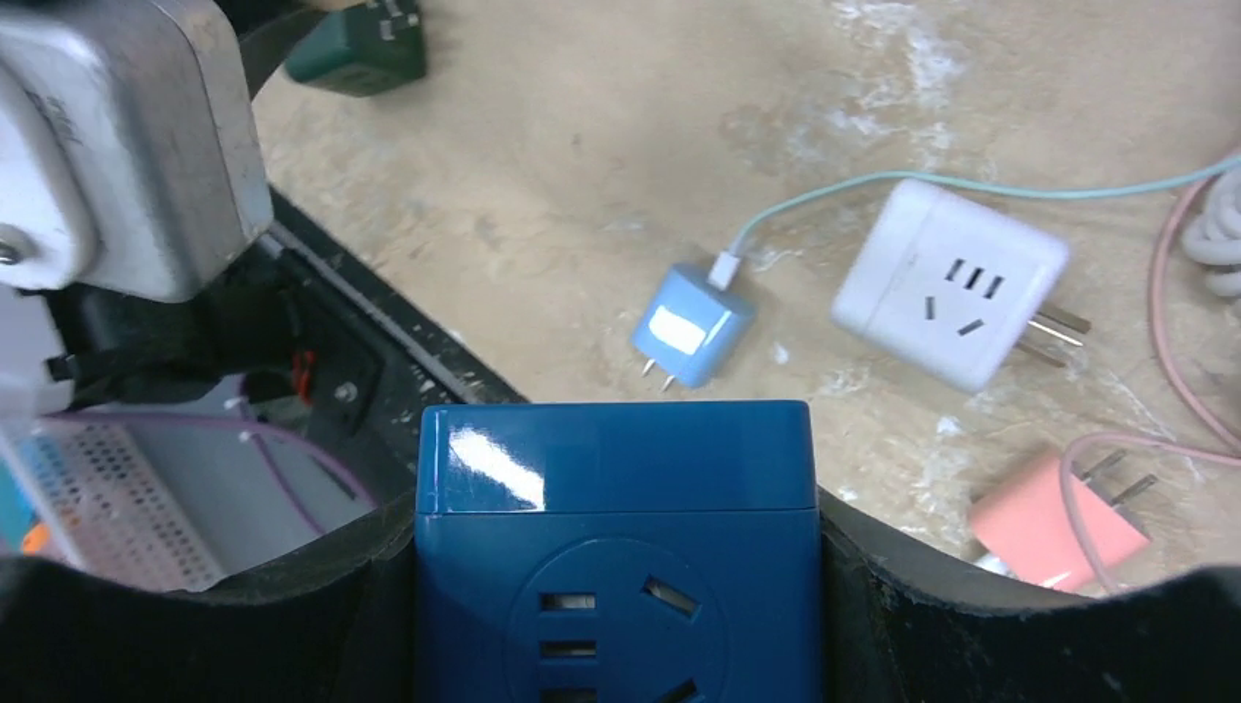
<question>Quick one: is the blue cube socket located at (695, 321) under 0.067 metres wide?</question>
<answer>Yes</answer>
